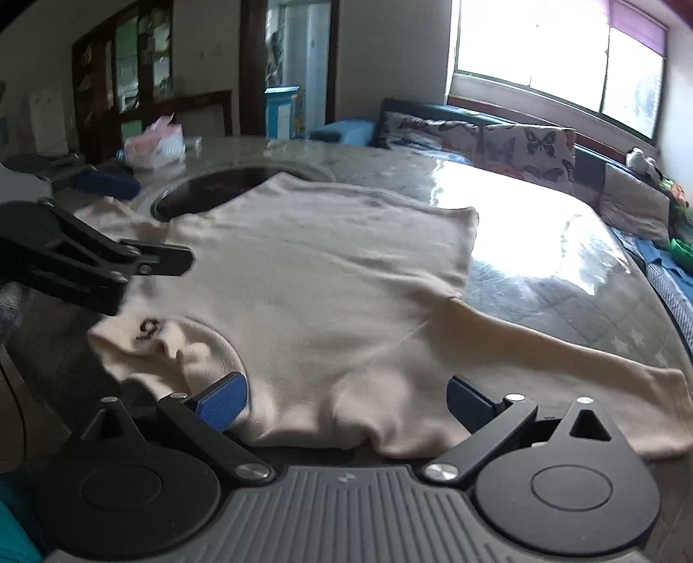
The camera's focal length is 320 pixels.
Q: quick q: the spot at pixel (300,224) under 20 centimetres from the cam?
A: nope
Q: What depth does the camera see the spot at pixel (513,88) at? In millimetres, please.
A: approx. 1957 millimetres
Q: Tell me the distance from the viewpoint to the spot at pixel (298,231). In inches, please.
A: approx. 11.9 inches
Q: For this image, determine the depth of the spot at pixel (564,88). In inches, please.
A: approx. 72.6 inches
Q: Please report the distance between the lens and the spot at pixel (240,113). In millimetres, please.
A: approx. 2296 millimetres
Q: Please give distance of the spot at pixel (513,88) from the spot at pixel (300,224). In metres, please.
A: approx. 2.728 metres
